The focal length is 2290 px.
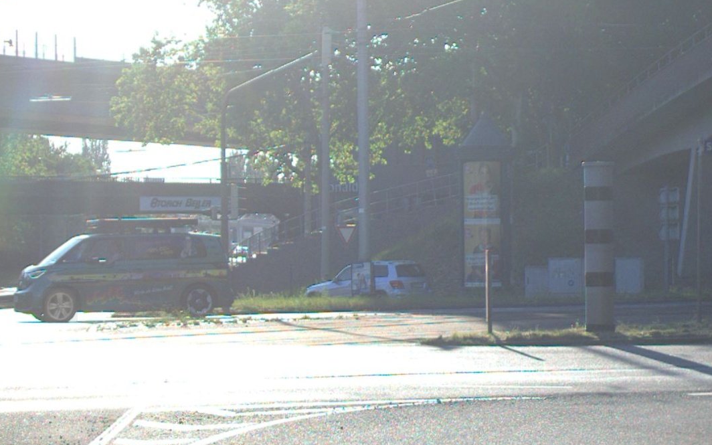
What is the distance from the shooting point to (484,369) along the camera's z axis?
26.4m

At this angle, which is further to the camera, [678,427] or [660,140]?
[660,140]

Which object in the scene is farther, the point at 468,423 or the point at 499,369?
the point at 499,369

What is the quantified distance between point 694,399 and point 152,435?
242 inches

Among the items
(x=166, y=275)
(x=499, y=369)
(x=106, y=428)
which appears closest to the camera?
(x=106, y=428)

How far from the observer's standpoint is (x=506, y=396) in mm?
22092

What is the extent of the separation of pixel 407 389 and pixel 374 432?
5.01m

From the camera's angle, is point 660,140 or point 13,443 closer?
point 13,443

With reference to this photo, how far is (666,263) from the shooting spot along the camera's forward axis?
74228mm

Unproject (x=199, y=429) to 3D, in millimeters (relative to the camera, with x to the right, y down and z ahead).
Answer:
(-1261, 1651, 18393)

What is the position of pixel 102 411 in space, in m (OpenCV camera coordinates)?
(-2.21, 1.65, 20.02)

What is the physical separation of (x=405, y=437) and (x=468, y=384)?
5986 millimetres

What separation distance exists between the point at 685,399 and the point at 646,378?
8.92ft

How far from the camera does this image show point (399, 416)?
19.7 metres

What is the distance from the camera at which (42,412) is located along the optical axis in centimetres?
2002

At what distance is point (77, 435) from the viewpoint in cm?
1793

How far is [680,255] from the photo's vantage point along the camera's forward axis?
74.6 meters

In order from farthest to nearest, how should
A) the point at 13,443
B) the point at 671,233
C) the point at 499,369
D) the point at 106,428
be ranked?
the point at 671,233 → the point at 499,369 → the point at 106,428 → the point at 13,443

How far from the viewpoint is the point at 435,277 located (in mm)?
71653

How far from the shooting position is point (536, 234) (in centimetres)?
7618

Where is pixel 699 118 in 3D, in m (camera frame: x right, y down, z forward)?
(10.85, -3.27, 72.40)

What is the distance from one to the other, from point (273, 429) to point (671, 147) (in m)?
59.5

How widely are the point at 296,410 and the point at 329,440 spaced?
8.63ft
